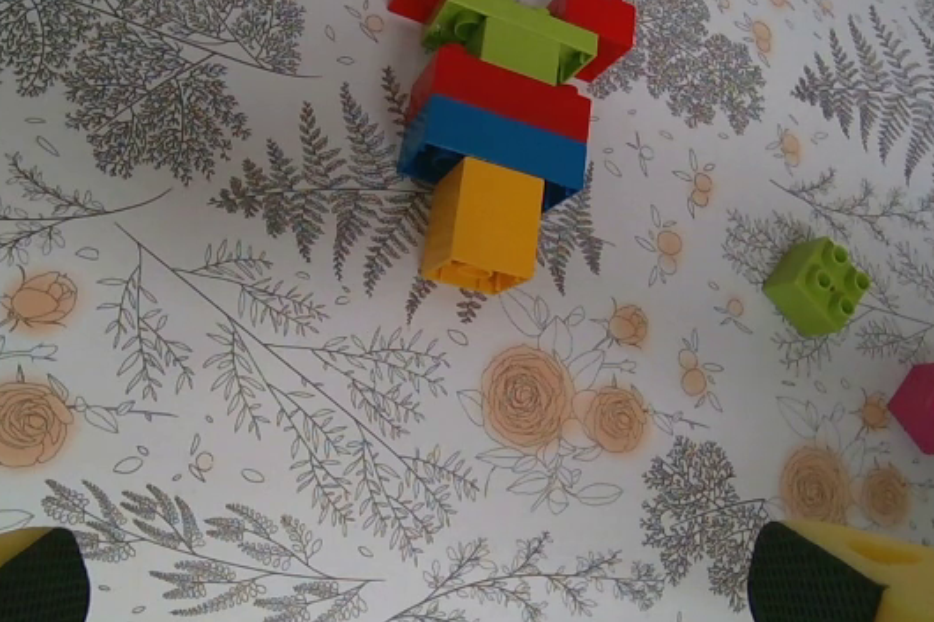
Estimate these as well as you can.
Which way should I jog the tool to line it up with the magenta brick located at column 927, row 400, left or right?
Right
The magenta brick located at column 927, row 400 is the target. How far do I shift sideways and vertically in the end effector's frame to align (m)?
0.237 m to the right and 0.102 m down
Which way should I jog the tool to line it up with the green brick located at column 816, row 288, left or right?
Right
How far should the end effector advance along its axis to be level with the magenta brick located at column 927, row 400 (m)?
0.191 m
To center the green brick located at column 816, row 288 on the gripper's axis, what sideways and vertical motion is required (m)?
0.176 m to the right and 0.049 m down
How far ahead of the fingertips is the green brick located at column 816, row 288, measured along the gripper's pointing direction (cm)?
19.8 cm
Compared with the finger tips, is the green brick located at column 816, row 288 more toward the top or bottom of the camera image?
Top
